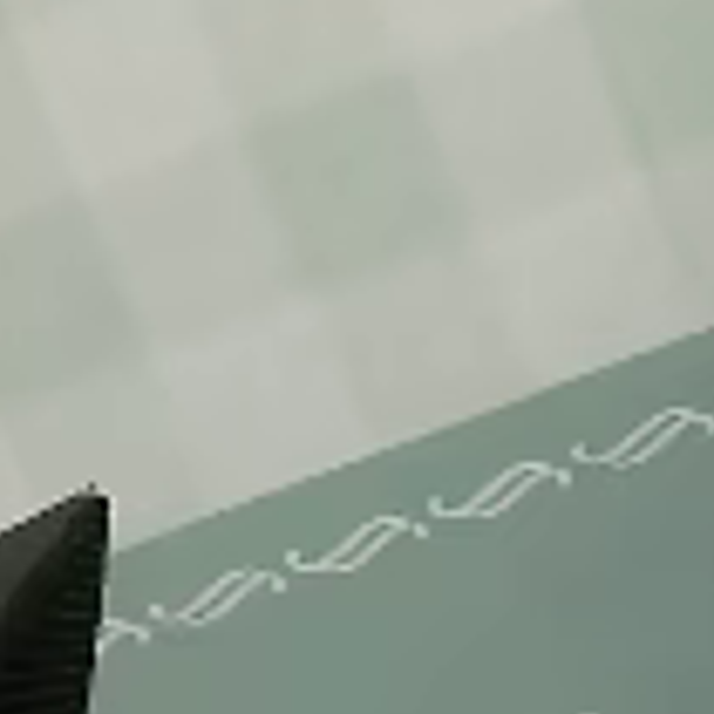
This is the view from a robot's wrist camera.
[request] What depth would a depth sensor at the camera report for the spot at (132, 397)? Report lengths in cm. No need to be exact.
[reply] 37
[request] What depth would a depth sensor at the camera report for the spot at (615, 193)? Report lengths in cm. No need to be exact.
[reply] 35
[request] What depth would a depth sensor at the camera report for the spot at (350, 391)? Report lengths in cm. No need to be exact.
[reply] 36
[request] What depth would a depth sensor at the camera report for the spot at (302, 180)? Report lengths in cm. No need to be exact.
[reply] 36
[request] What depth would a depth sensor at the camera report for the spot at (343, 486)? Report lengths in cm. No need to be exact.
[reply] 37
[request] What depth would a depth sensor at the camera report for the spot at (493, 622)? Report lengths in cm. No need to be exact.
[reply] 37
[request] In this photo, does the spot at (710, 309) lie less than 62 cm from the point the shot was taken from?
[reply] Yes.
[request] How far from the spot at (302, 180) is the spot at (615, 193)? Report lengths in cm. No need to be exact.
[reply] 7
